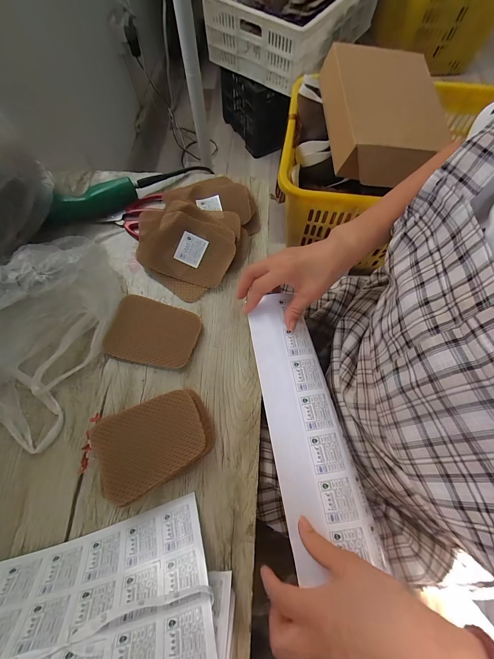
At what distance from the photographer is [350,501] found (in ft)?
0.942

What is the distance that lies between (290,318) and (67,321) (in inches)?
12.12

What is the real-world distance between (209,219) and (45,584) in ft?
1.610

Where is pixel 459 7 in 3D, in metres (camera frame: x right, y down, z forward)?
(1.047, -1.587, 1.358)

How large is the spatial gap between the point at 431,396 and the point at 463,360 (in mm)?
35

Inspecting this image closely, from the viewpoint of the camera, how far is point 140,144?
4.566 ft

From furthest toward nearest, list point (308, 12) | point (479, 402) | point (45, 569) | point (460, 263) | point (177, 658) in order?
point (308, 12) → point (45, 569) → point (177, 658) → point (460, 263) → point (479, 402)

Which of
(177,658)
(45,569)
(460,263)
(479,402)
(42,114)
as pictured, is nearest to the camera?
(479,402)

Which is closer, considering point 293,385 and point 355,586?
point 355,586

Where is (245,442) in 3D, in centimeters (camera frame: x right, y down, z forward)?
(-0.2, 14.4, 35.0)

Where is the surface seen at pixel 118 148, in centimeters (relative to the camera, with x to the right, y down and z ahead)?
(-65.0, -91.4, 139.3)

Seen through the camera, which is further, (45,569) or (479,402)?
(45,569)

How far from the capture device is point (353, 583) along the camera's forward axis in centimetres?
23.0

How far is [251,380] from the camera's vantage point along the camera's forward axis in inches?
14.93

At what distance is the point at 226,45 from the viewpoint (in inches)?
42.72

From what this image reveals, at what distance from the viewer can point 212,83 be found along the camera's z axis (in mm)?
1531

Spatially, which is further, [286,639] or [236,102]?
[236,102]

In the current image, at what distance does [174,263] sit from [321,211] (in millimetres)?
527

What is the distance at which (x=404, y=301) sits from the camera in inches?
8.92

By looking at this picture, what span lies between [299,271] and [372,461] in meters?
0.233

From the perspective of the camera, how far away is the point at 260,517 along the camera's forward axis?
1.149 feet

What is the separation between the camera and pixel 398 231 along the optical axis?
0.271m

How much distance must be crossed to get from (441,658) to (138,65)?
73.91 inches
